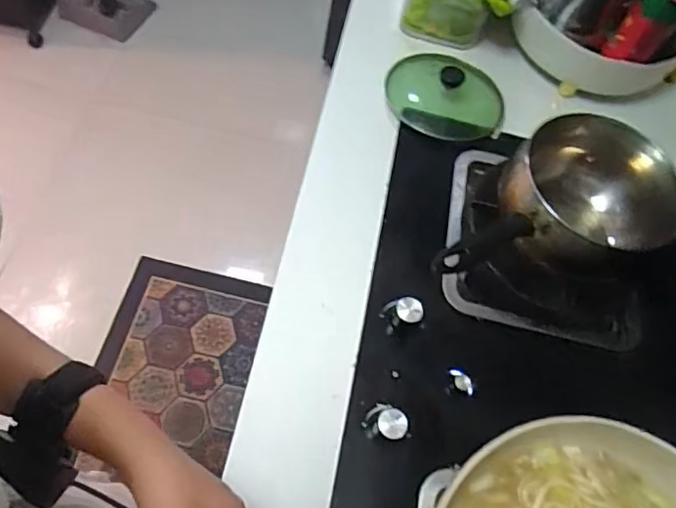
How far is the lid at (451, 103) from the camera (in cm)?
89.1
